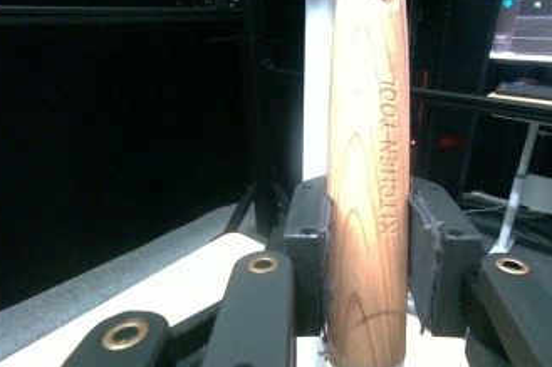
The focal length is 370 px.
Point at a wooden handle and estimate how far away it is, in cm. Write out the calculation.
Pixel: (368, 138)
Opposite edges: (328, 181), (408, 181)
Size in the image = 408 - 328 = 80 px
Real size ~ 2.1 cm
Depth = focal length * real size / size in the image = 370 * 2.1 / 80 = 9.7 cm
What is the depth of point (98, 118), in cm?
120.5
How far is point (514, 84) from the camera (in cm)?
136.7
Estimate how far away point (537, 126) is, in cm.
136.0
